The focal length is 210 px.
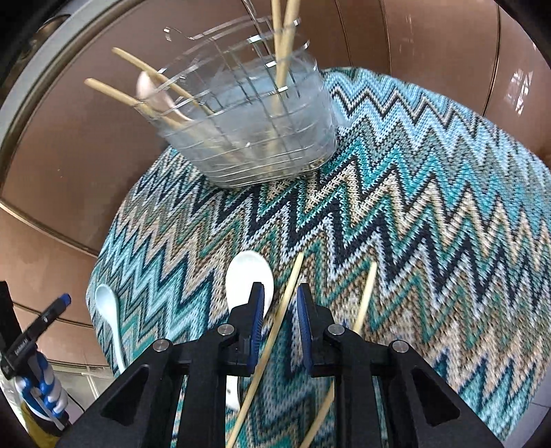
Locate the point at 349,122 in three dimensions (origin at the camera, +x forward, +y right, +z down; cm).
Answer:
(20.9, 7.9, -12.8)

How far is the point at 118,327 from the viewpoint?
210 mm

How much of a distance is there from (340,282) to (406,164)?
12.7 cm

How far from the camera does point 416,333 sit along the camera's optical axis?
118 mm

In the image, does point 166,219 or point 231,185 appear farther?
point 166,219

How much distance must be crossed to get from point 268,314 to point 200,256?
93mm

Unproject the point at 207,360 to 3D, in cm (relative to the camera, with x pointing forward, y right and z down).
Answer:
(6.0, -2.5, 4.3)

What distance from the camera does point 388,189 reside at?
166 millimetres

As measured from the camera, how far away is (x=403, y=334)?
0.121m

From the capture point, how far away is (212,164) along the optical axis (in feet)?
0.622

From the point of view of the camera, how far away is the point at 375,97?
21.1 cm

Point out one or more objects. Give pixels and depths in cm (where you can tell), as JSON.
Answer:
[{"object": "chopstick", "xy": [287, 296], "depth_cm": 16.1}, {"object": "clear plastic utensil basket", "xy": [248, 137]}]

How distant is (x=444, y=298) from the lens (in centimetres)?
11.8

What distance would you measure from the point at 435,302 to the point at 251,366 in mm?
136

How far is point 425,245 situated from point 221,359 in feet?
0.518

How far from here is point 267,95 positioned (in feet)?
0.406

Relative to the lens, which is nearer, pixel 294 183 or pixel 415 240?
pixel 415 240

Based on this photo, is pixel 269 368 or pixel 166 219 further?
pixel 166 219
